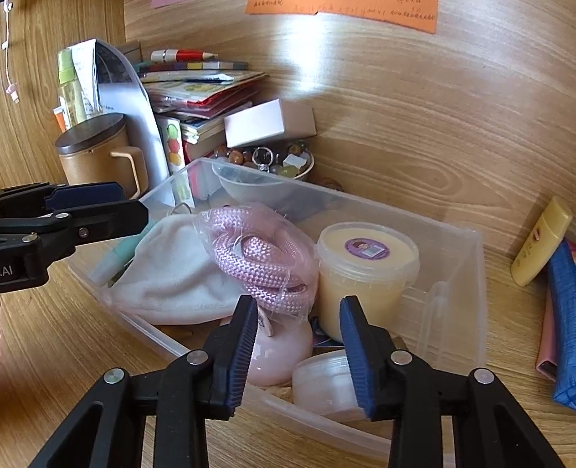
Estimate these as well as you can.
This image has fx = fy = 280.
**Where along the depth axis is the pink round jar seen at [278, 357], counting from the camera (millimeters)? Digits only.**
153

**Where along the depth axis is the white cloth seen at [178, 275], counting from the camera (millimeters)? Digits only.**
149

**Where along the depth axis is the cream lidded tub seen at [367, 270], counting from the camera (millimeters)? Digits only.**
155

